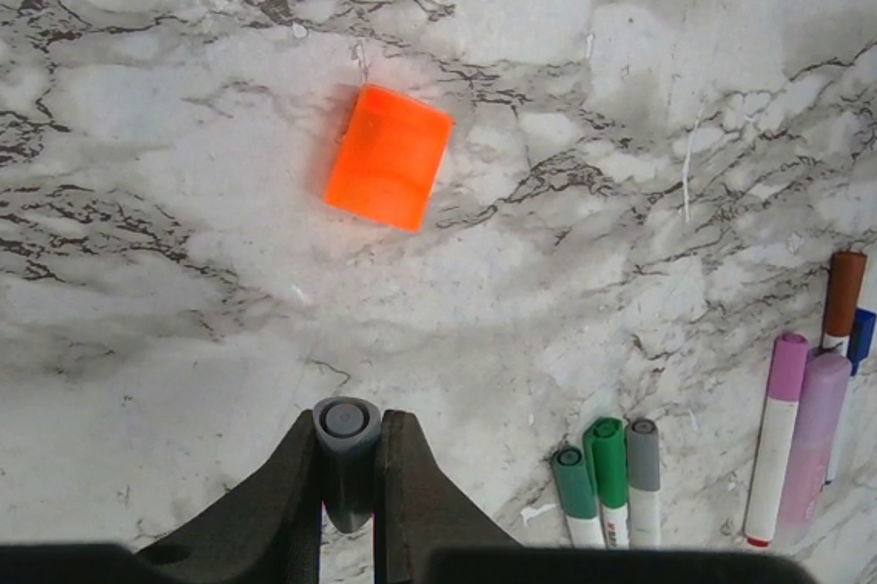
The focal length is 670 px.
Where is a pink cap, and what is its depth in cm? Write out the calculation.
Location: (792, 345)
Endpoints: (782, 399), (793, 333)
Size in pixels = √((793 - 782)² + (399 - 333)²) = 67 px
Actual size ≈ 3.1 cm
Distance from the camera = focal length · actual size / size in pixels = 670 · 3.1 / 67 = 31.0 cm
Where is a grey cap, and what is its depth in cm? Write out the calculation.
Location: (643, 433)
Endpoints: (642, 418), (642, 489)
Size in pixels = 489 - 418 = 71 px
Actual size ≈ 3.0 cm
Distance from the camera = focal length · actual size / size in pixels = 670 · 3.0 / 71 = 28.3 cm
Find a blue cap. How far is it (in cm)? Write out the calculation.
Location: (865, 319)
Endpoints: (853, 374), (867, 310)
Size in pixels = √((867 - 853)² + (374 - 310)²) = 66 px
Actual size ≈ 3.2 cm
Distance from the camera = focal length · actual size / size in pixels = 670 · 3.2 / 66 = 32.5 cm
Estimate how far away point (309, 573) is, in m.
0.097
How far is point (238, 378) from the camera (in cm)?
18.1
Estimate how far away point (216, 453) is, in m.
0.186
